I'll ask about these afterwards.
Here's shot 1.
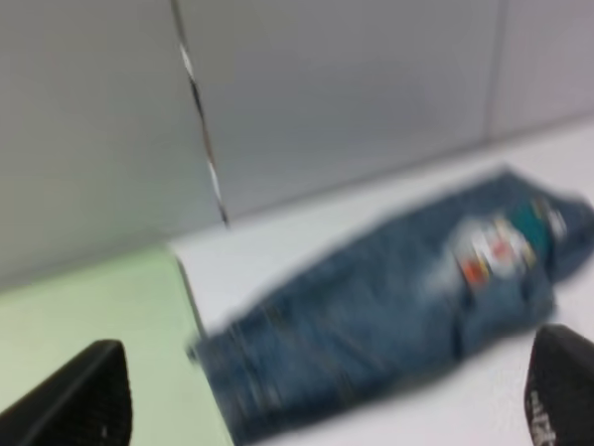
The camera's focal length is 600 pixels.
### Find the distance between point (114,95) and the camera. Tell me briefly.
Roughly 22.9 inches from the viewpoint.

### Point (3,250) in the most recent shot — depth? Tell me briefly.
Maybe 25.4 inches.

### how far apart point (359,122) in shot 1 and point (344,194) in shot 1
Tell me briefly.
4.0 inches or so.

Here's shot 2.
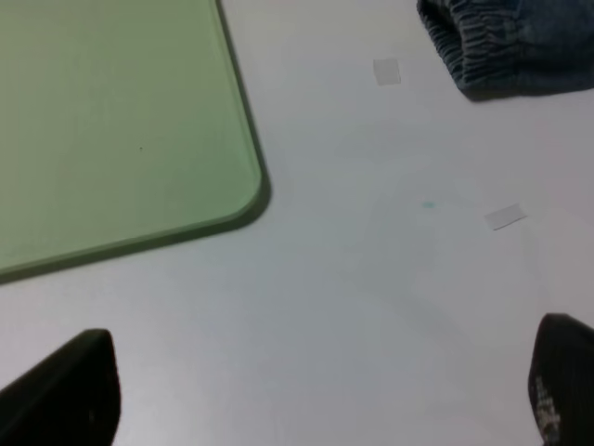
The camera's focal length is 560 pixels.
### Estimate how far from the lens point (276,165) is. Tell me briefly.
12.8 inches.

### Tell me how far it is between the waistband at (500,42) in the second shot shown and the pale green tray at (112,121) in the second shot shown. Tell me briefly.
It comes to 9.2 inches.

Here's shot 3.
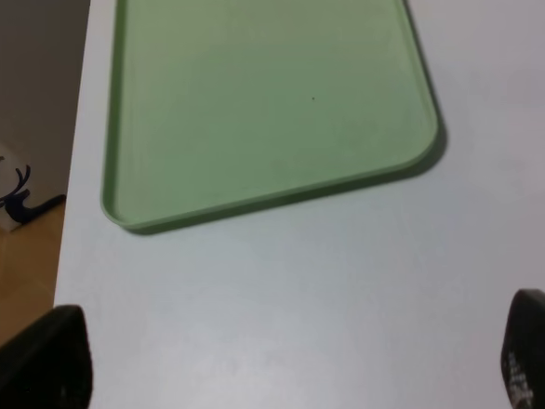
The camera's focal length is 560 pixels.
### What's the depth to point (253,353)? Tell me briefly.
Estimated at 10.8 inches.

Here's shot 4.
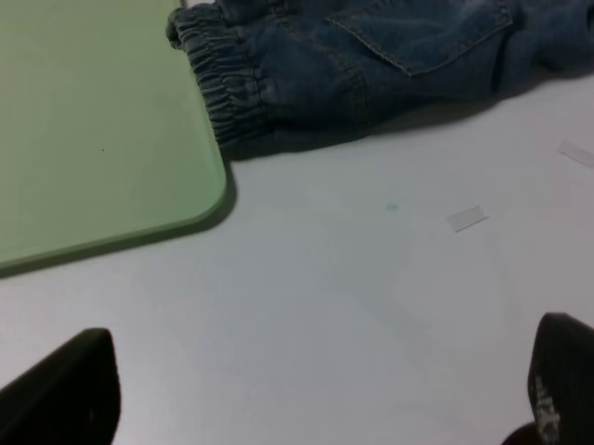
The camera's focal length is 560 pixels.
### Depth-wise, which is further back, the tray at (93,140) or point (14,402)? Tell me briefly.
The tray at (93,140) is farther.

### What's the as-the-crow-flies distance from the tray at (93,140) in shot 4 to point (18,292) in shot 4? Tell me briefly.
Best guess: 4.2 inches.

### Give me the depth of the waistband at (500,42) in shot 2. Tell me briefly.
I'd say 13.1 inches.

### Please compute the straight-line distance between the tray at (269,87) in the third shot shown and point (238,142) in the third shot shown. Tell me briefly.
roughly 1.6 inches

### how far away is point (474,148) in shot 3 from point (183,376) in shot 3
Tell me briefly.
Roughly 7.3 inches in a straight line.

